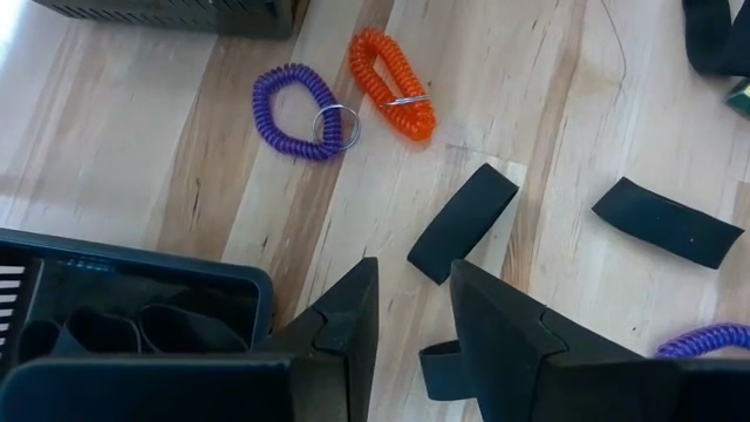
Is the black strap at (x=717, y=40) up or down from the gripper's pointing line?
Up
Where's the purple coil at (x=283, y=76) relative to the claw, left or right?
Left
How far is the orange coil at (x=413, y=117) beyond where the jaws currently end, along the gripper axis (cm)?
9 cm
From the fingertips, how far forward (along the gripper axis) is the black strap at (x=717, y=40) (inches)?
4 in
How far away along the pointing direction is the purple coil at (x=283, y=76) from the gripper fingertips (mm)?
109 mm
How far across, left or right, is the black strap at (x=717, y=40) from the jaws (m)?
0.15 m right
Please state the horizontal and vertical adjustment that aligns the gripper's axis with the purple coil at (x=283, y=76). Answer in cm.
6 cm left / 6 cm up
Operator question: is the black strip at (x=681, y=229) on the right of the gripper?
Yes
